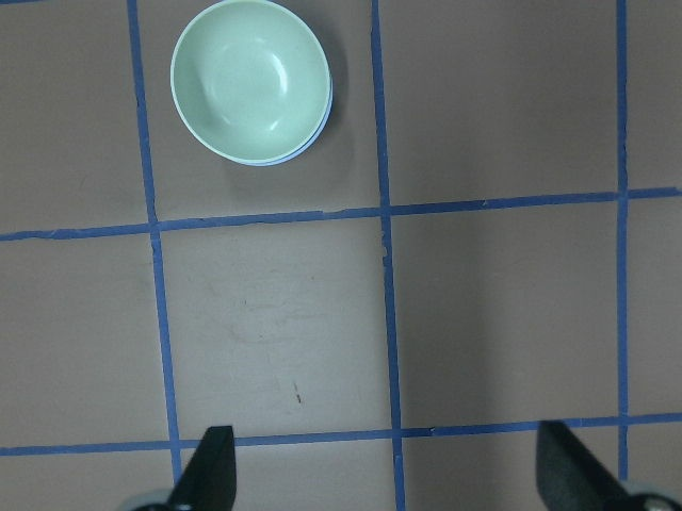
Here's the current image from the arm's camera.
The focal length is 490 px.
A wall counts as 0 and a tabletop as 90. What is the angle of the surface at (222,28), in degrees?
approx. 26 deg
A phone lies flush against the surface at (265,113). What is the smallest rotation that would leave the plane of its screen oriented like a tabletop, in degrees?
approx. 2 deg
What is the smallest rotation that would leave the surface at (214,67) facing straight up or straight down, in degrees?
approx. 56 deg
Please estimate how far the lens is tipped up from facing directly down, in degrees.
approx. 6 deg
